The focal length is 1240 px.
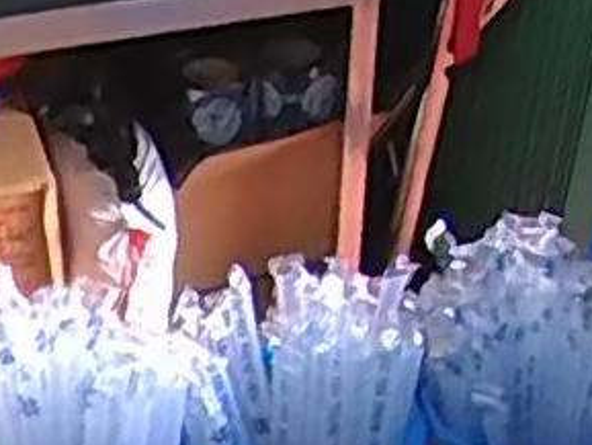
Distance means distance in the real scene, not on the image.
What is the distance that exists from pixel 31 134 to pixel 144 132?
174mm

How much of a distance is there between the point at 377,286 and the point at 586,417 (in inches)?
5.79

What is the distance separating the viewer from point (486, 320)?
727 mm

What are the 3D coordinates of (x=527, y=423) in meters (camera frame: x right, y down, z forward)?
(0.141, 0.122, 0.757)

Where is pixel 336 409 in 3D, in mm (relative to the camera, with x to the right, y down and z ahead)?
(24, 110, 732)

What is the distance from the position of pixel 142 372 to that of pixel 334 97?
144.0 centimetres

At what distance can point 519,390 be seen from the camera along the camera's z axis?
2.460ft

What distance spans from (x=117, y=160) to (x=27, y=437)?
4.065 feet

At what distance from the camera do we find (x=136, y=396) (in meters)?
0.64

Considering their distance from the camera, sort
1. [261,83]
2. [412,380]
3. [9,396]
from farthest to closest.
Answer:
[261,83] → [412,380] → [9,396]

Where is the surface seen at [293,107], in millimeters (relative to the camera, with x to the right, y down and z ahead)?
(-4, -188, 2050)

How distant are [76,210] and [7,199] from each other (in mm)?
122

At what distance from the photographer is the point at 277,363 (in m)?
0.74

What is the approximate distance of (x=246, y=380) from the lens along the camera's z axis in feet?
2.44

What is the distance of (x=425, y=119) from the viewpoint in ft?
7.16

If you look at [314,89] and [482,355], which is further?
[314,89]

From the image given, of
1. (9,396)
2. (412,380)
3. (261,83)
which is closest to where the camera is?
(9,396)

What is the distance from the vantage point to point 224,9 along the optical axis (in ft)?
5.71

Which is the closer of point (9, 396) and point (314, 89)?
point (9, 396)

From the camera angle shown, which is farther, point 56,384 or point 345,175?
point 345,175

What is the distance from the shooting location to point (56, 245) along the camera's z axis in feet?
5.84

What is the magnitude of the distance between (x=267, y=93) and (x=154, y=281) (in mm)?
368

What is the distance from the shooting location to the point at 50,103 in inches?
71.75
